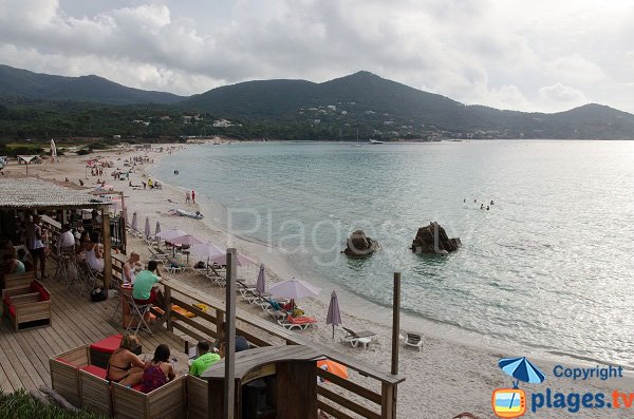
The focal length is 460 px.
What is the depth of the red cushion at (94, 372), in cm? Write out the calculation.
Edge pixels: (81, 367), (106, 377)
Actual size ≈ 34.0 cm
Size in pixels = √((106 - 81)² + (377 - 367)²) = 27 px
Distance = focal length × actual size / size in pixels = 460 × 34.0 / 27 = 579.3 cm
